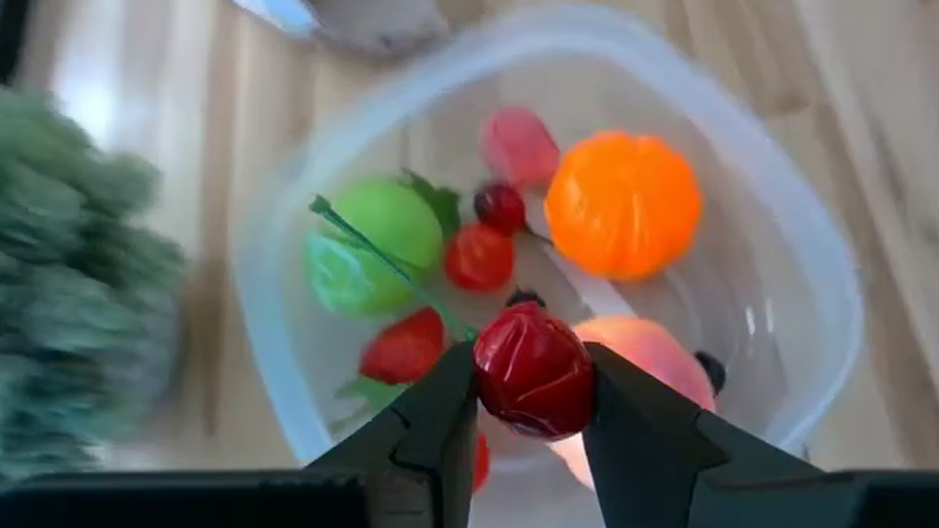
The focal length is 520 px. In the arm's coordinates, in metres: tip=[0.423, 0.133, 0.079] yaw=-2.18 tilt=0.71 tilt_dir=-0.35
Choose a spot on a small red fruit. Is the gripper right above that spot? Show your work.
Small red fruit: pixel (533, 371)
Where the gripper would land: (537, 369)
Offset right in the image ≈ 0.001 m
Offset up in the image ≈ -0.004 m
Image right, in the arm's axes = (cos(yaw), sin(yaw)) = (cos(-2.18), sin(-2.18)) = (-0.572, -0.820)
Image up, in the arm's axes = (-sin(yaw), cos(yaw)) = (0.820, -0.572)
Move = offset right · image right + offset up · image up = 0.001 · (-0.572, -0.820) + (-0.004) · (0.820, -0.572) = (-0.004, 0.001) m
Target = tip + move = (0.423, 0.133) + (-0.004, 0.001) = (0.419, 0.134) m
Length of the move = √((-0.004)² + 0.001²) = 0.004 m
Lined up (within 0.02 m)? 0.004 < 0.02, so yes
